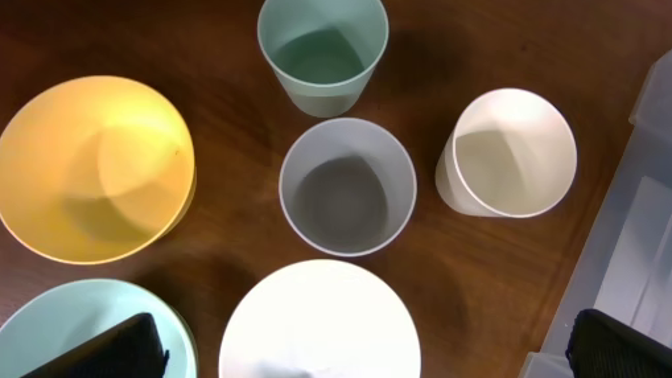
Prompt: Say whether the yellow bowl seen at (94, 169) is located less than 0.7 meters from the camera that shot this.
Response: Yep

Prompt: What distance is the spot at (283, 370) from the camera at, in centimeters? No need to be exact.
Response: It's roughly 29 centimeters from the lens.

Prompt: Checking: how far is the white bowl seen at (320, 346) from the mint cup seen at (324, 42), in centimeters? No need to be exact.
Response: My estimate is 22 centimeters.

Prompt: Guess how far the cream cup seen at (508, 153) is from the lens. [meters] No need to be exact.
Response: It's roughly 0.31 meters from the lens.

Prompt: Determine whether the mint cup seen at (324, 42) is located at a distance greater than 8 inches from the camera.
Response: Yep

